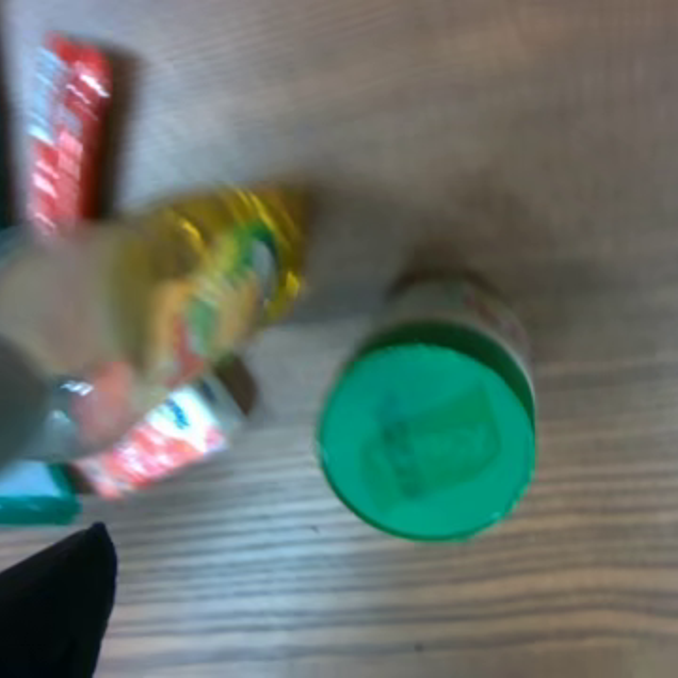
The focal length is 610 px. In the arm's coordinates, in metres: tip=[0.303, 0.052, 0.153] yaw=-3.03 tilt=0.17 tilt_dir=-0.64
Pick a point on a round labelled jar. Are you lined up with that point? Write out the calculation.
Round labelled jar: pixel (428, 413)
Spot straight below the gripper: (445, 374)
Error right in the picture ~ -0.005 m
Error up in the picture ~ -0.012 m
Picture right, in the arm's axes = (cos(yaw), sin(yaw)) = (cos(-3.03), sin(-3.03)) = (-0.994, -0.111)
Picture up, in the arm's axes = (-sin(yaw), cos(yaw)) = (0.111, -0.994)
Move = error right * picture right + error up * picture up = -0.005 * (-0.994, -0.111) + (-0.012) * (0.111, -0.994) = (0.004, 0.012) m
Goal = tip + move = (0.303, 0.052) + (0.004, 0.012) = (0.307, 0.064) m
Length of the move = sqrt(0.004**2 + 0.012**2) = 0.013 m
Lined up (within 0.02 m)? 0.013 < 0.02, so yes
